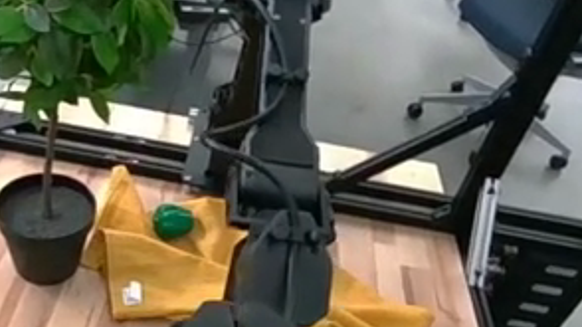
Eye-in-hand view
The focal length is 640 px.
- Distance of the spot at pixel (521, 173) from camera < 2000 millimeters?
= no
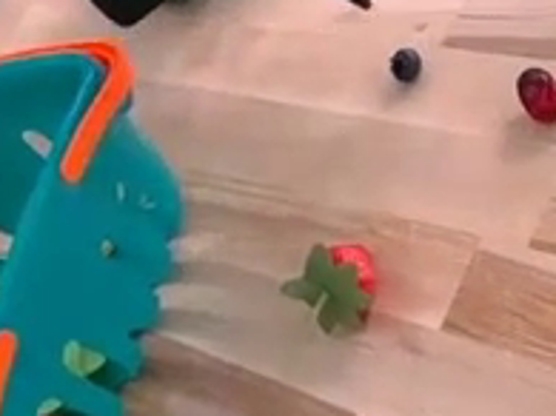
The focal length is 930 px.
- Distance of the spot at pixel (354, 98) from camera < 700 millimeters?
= yes
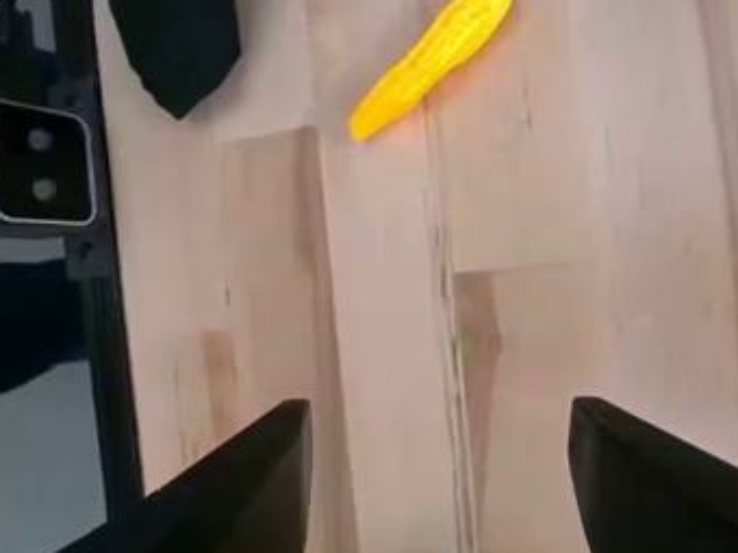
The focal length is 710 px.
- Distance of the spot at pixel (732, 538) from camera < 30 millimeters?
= no
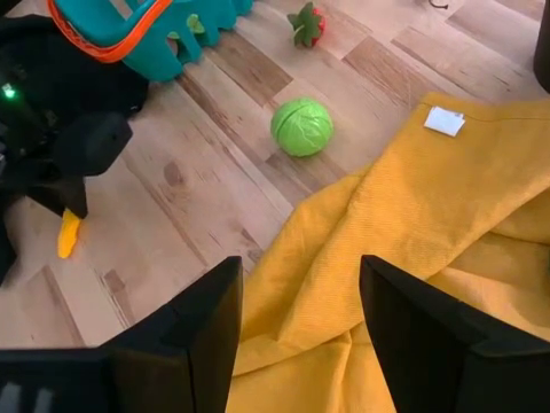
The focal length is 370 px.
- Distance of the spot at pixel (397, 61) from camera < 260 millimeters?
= no
